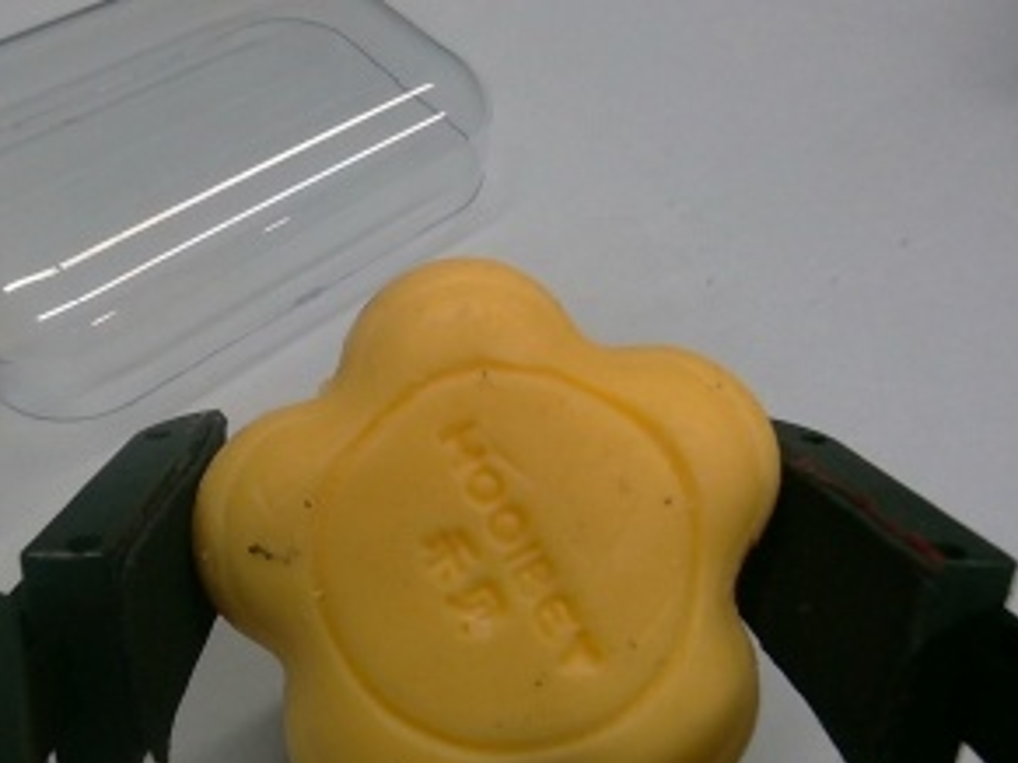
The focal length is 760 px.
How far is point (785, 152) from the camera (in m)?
0.29
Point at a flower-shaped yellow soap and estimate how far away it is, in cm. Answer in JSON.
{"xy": [484, 519], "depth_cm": 7.6}
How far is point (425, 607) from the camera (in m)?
0.08
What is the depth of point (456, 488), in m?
0.08
